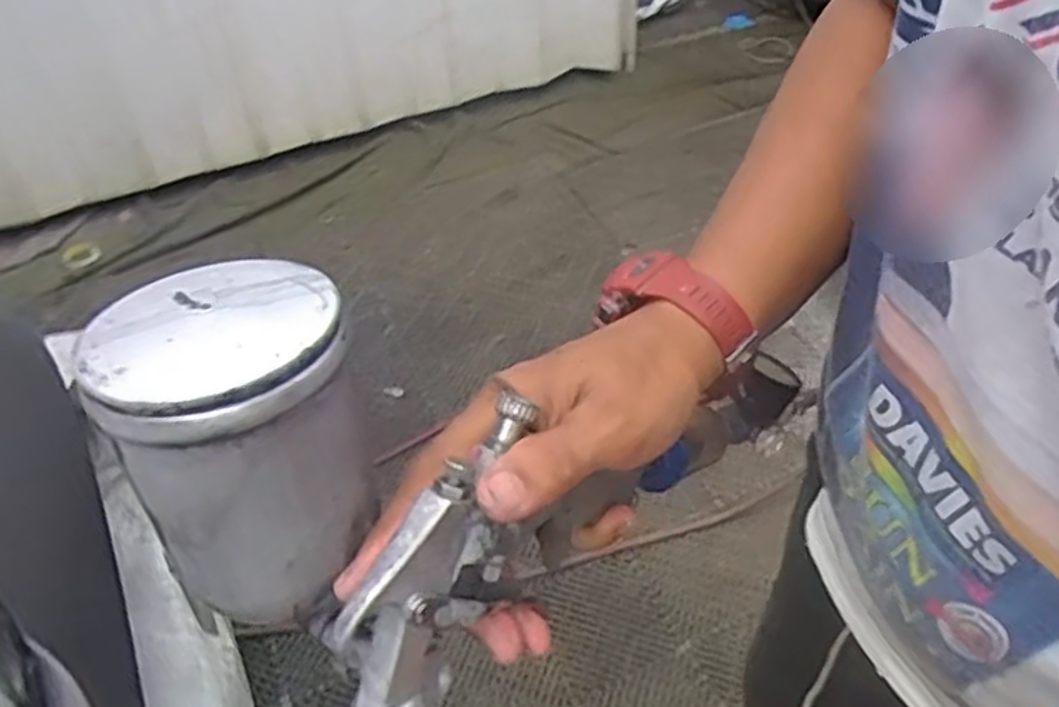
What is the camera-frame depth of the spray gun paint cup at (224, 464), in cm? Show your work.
Edges: (242, 259), (242, 624)
Real span across the view ≈ 12.2 cm
Span in pixels = 624 - 259 = 365 px
Focal length ≈ 840 px
Distance = focal length * real span / span in pixels = 840 * 12.2 / 365 = 28.1 cm
